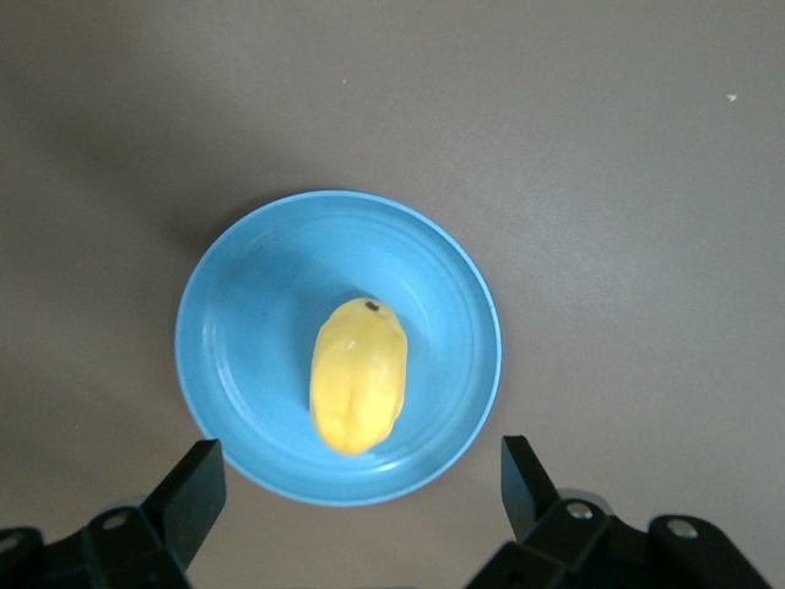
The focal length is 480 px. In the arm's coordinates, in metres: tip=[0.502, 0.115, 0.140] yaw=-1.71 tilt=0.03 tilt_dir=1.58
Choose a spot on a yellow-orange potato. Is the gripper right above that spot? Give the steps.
Yellow-orange potato: at (357, 376)
Spot straight below the gripper: (378, 393)
Gap right in the picture ≈ -0.010 m
Gap up in the picture ≈ 0.009 m
Picture right, in the arm's axes = (cos(yaw), sin(yaw)) = (cos(-1.71), sin(-1.71)) = (-0.139, -0.990)
Picture up, in the arm's axes = (-sin(yaw), cos(yaw)) = (0.990, -0.139)
Move = gap right * picture right + gap up * picture up = -0.010 * (-0.139, -0.990) + 0.009 * (0.990, -0.139) = (0.010, 0.009) m
Goal = tip + move = (0.502, 0.115) + (0.010, 0.009) = (0.512, 0.124) m
Length of the move = sqrt(0.010^2 + 0.009^2) = 0.013 m
Lined up (within 0.02 m)? 0.013 < 0.02, so yes
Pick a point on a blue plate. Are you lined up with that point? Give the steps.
Blue plate: at (245, 331)
Spot straight below the gripper: (378, 393)
Gap right in the picture ≈ -0.086 m
Gap up in the picture ≈ 0.022 m
Picture right, in the arm's axes = (cos(yaw), sin(yaw)) = (cos(-1.71), sin(-1.71)) = (-0.139, -0.990)
Picture up, in the arm's axes = (-sin(yaw), cos(yaw)) = (0.990, -0.139)
Move = gap right * picture right + gap up * picture up = -0.086 * (-0.139, -0.990) + 0.022 * (0.990, -0.139) = (0.034, 0.082) m
Goal = tip + move = (0.502, 0.115) + (0.034, 0.082) = (0.536, 0.197) m
Length of the move = sqrt(0.034^2 + 0.082^2) = 0.089 m
Lined up (within 0.02 m)? 0.089 >= 0.02, so no
